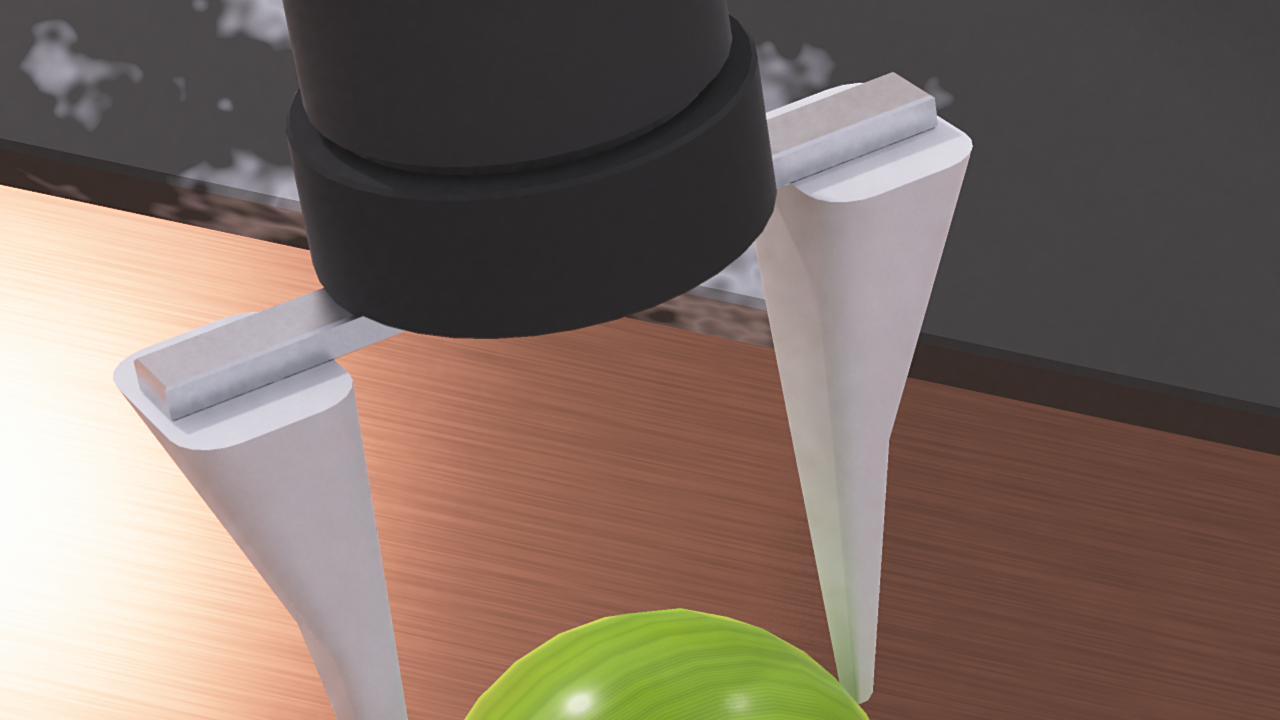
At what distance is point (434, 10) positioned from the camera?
2.094 feet

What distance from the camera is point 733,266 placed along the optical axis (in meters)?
1.107

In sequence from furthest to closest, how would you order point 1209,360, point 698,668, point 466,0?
point 1209,360, point 698,668, point 466,0

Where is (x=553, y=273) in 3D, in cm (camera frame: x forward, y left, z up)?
(65.5, 1.3, 1.3)

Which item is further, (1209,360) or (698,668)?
(1209,360)

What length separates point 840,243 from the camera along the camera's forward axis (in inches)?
27.61

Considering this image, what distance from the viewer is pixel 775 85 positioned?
1.125m

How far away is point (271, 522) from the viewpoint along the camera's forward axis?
0.670m

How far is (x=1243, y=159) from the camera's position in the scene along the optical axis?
1116 mm

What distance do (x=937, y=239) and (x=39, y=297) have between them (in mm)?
1085

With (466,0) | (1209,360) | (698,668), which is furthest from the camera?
(1209,360)

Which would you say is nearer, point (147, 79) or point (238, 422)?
point (238, 422)

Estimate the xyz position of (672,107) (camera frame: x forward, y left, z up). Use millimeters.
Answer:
(656, -5, 37)

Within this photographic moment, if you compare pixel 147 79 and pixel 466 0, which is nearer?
pixel 466 0

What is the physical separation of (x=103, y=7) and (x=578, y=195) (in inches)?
19.89

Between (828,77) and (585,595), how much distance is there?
611mm

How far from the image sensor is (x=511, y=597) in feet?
5.611

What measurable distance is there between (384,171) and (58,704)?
106.4cm

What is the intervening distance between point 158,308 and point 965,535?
1.076 ft

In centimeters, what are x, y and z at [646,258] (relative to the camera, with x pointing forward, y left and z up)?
(65.8, -0.1, 1.5)

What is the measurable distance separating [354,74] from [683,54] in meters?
0.048

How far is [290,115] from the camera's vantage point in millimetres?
681

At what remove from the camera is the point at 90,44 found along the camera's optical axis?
1130 millimetres
